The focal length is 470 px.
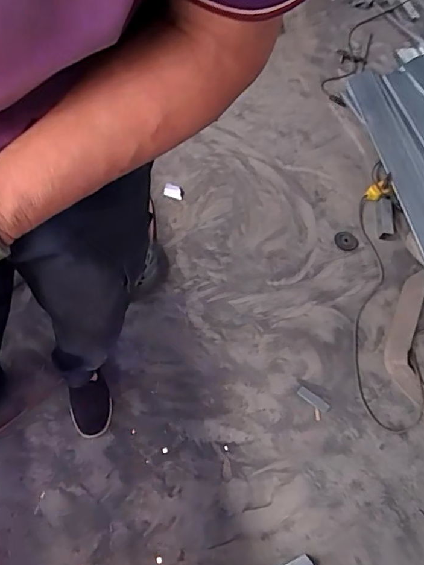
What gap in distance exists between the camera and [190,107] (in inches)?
14.73

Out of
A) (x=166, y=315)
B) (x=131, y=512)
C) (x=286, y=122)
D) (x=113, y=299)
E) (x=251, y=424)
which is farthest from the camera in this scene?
(x=286, y=122)

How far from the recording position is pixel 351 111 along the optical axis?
1.902 meters

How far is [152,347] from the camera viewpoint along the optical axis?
1.370 meters

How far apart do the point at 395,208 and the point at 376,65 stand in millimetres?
764

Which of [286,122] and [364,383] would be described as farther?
[286,122]

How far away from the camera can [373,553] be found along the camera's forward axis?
1.173 meters

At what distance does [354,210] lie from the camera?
1756mm

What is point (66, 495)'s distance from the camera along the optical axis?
44.61 inches

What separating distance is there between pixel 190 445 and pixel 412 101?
156.0 cm

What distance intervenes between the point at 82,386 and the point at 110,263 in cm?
63.9

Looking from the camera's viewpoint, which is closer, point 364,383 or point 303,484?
point 303,484

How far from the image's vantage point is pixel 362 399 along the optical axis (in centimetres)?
138.9

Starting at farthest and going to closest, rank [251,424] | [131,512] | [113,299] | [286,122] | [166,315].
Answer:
1. [286,122]
2. [166,315]
3. [251,424]
4. [131,512]
5. [113,299]

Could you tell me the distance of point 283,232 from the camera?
1.670 m

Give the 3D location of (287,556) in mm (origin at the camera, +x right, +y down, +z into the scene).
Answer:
(191, 694, 1134)

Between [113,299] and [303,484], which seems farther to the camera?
[303,484]

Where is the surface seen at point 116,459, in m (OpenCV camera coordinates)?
(-0.255, 0.471, 1.192)

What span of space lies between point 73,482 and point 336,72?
74.77 inches

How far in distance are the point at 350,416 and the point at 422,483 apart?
0.254 metres

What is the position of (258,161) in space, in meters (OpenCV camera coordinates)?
(0.174, -0.454, 1.819)

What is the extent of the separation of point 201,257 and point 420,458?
89.2 cm

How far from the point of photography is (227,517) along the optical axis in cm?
116.8
